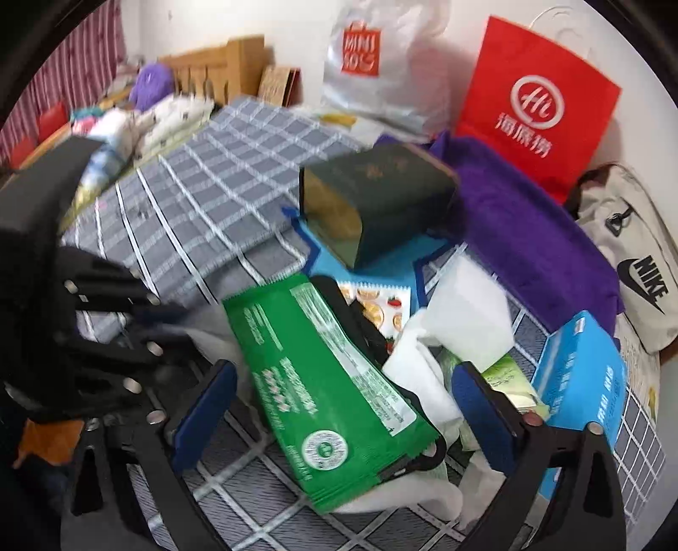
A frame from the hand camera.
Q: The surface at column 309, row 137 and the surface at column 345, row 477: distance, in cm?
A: Measured in 3D, the distance from the surface at column 309, row 137 to the surface at column 345, row 477 is 35.6cm.
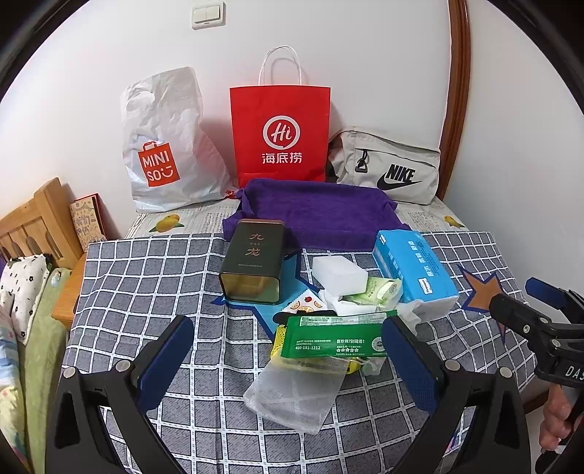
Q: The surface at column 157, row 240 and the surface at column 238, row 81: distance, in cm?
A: Measured in 3D, the distance from the surface at column 157, row 240 to the surface at column 238, row 81 is 46.1cm.
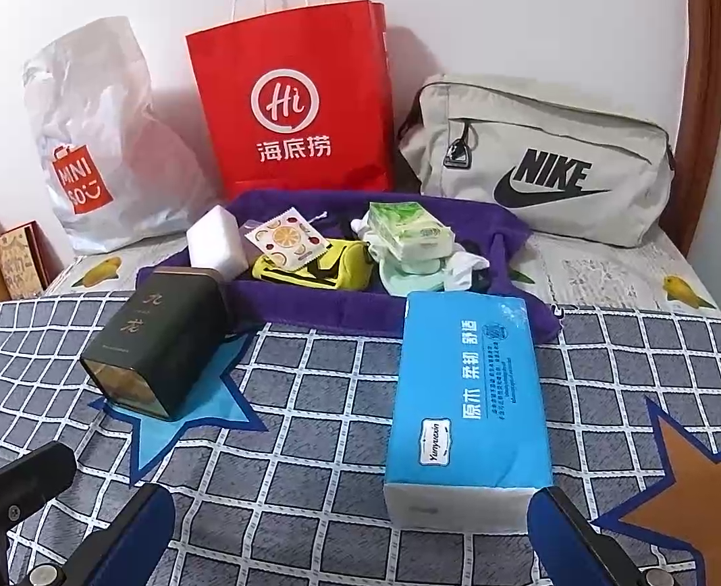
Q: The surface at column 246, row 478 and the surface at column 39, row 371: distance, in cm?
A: Measured in 3D, the distance from the surface at column 246, row 478 to the surface at column 39, row 371 is 29.8cm.
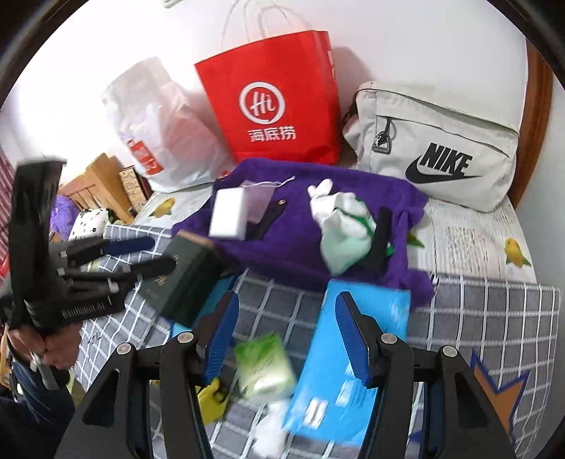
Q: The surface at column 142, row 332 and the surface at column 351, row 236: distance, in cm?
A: Measured in 3D, the distance from the surface at column 142, row 332 to the surface at column 351, row 236 is 34.9cm.
